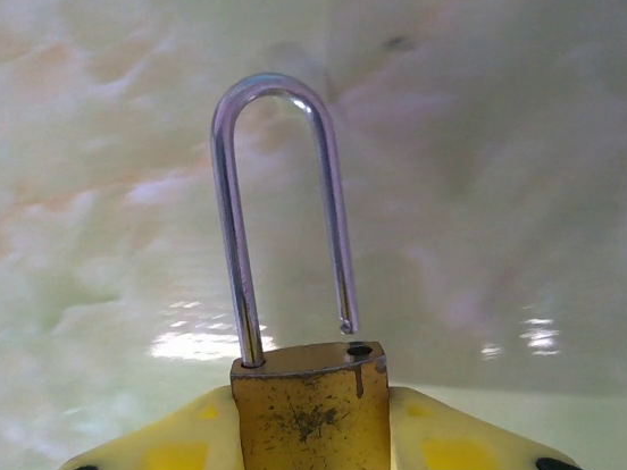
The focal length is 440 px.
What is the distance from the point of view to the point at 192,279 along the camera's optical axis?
0.353 ft

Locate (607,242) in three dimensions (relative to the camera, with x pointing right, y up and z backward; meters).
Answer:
(0.057, -0.001, -0.086)

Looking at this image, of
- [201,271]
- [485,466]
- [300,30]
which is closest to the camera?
[485,466]

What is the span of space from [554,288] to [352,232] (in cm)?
4.3

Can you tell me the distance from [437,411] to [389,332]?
26mm

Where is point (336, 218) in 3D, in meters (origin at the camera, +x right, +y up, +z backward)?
(0.005, 0.003, -0.093)

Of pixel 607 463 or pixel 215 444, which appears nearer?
pixel 215 444

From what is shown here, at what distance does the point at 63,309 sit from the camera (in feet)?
0.389

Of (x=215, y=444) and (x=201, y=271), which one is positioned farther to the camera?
(x=201, y=271)

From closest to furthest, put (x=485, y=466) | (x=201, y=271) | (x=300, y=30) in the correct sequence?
(x=485, y=466)
(x=300, y=30)
(x=201, y=271)

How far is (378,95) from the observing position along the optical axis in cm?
8.6

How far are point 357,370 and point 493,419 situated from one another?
46 millimetres

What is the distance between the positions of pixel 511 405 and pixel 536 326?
0.070 feet

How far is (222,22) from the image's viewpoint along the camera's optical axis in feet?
0.287

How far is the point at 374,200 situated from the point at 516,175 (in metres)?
0.028

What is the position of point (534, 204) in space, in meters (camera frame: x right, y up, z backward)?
(0.043, 0.006, -0.087)

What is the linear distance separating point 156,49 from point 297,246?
0.051m

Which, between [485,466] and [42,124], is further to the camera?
[42,124]

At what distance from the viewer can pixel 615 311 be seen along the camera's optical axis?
90 millimetres

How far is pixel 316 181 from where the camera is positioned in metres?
0.094

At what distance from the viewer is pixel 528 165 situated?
0.278ft

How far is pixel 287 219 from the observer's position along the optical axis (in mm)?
98

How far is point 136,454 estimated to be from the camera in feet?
0.217
